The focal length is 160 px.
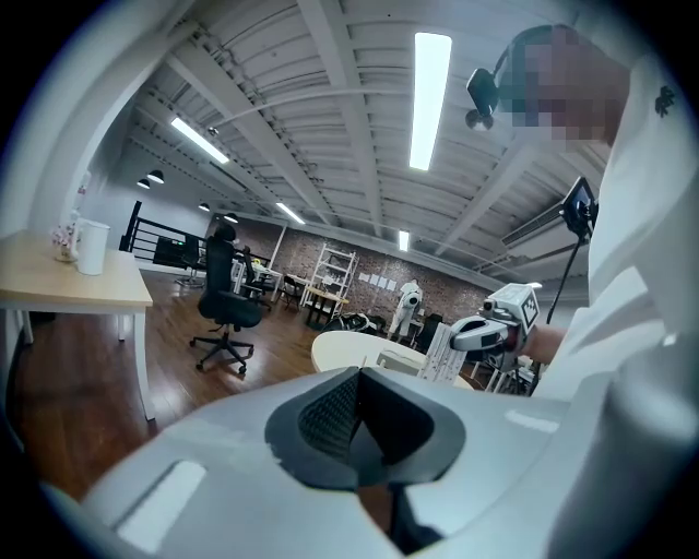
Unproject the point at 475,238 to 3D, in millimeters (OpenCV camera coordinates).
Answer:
(2617, -927, 2963)

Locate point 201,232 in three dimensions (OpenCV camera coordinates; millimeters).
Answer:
(-5477, -1832, 4636)

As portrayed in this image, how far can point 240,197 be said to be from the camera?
15.065 ft

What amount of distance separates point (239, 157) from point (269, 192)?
148.6cm

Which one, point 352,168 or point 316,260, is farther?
point 316,260

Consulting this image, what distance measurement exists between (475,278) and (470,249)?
3.287 ft

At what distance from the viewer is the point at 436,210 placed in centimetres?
268.2

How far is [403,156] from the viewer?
183.1 cm

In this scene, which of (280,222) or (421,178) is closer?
(421,178)

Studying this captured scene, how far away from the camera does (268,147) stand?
1.969 meters

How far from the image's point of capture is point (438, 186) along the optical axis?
82.61 inches

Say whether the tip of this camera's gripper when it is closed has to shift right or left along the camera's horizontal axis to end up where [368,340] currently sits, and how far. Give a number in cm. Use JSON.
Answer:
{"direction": "right", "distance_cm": 11.7}

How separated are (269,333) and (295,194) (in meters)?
3.718

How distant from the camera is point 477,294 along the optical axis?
13.027 feet

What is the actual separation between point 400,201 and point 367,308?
2869 mm

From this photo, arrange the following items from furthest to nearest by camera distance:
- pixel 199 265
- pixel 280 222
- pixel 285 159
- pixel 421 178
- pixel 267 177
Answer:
pixel 280 222, pixel 267 177, pixel 199 265, pixel 285 159, pixel 421 178

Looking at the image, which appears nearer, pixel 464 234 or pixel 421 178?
pixel 421 178

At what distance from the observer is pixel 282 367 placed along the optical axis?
157.5 cm

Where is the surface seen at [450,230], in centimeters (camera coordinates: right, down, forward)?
(199.0, -104.0, 297.3)

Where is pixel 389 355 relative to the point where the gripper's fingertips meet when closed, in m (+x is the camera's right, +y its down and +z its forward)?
(0.180, 0.317, 0.673)

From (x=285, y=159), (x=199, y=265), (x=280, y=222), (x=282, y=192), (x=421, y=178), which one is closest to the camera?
(x=421, y=178)

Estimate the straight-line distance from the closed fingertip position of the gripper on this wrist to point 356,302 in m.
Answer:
4.548

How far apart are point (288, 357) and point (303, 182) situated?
3.196 m

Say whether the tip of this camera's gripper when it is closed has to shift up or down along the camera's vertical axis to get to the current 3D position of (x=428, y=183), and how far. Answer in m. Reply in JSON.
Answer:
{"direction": "up", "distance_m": 1.542}

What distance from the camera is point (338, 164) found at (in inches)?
96.12

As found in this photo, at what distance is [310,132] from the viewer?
185.1 cm

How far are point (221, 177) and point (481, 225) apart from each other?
6.214m
